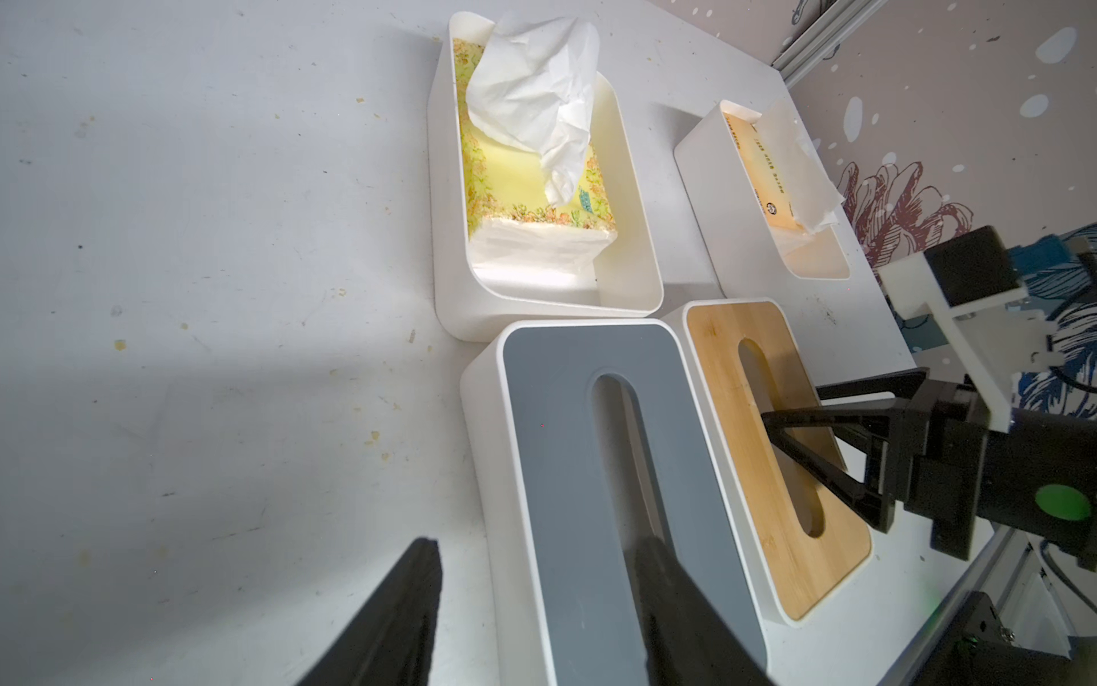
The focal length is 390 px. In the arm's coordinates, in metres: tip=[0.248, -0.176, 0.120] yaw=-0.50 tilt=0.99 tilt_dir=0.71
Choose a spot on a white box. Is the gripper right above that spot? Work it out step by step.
White box: pixel (619, 287)
Where the gripper would land: (430, 538)
Offset right in the image ≈ 0.104 m
Offset up in the image ≈ 0.145 m
Image right, in the arm's axes = (cos(yaw), sin(yaw)) = (cos(-0.50), sin(-0.50)) = (0.878, -0.479)
Image up, in the arm's axes = (-sin(yaw), cos(yaw)) = (0.479, 0.878)
Move = offset right · image right + offset up · image up = 0.104 · (0.878, -0.479) + 0.145 · (0.479, 0.878) = (0.161, 0.077) m
Goal = tip + move = (0.248, -0.176) + (0.161, 0.077) = (0.409, -0.099) m
Distance to move = √(0.161² + 0.077²) = 0.178 m
Lined up (within 0.02 m)? 0.178 ≥ 0.02, so no
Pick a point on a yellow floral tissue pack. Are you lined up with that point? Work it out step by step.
Yellow floral tissue pack: pixel (523, 234)
Where the gripper would land: (430, 538)
Offset right in the image ≈ 0.023 m
Offset up in the image ≈ 0.145 m
Image right, in the arm's axes = (cos(yaw), sin(yaw)) = (cos(-0.50), sin(-0.50)) = (0.878, -0.479)
Image up, in the arm's axes = (-sin(yaw), cos(yaw)) = (0.479, 0.878)
Move = offset right · image right + offset up · image up = 0.023 · (0.878, -0.479) + 0.145 · (0.479, 0.878) = (0.090, 0.116) m
Goal = tip + move = (0.248, -0.176) + (0.090, 0.116) = (0.338, -0.060) m
Distance to move = √(0.090² + 0.116²) = 0.147 m
Lined up (within 0.02 m)? 0.147 ≥ 0.02, so no
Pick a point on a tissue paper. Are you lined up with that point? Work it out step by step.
Tissue paper: pixel (531, 84)
Where the gripper would land: (430, 538)
Offset right in the image ≈ 0.013 m
Offset up in the image ≈ 0.222 m
Image right, in the arm's axes = (cos(yaw), sin(yaw)) = (cos(-0.50), sin(-0.50)) = (0.878, -0.479)
Image up, in the arm's axes = (-sin(yaw), cos(yaw)) = (0.479, 0.878)
Move = offset right · image right + offset up · image up = 0.013 · (0.878, -0.479) + 0.222 · (0.479, 0.878) = (0.118, 0.189) m
Goal = tip + move = (0.248, -0.176) + (0.118, 0.189) = (0.366, 0.013) m
Distance to move = √(0.118² + 0.189²) = 0.223 m
Lined up (within 0.02 m)? 0.223 ≥ 0.02, so no
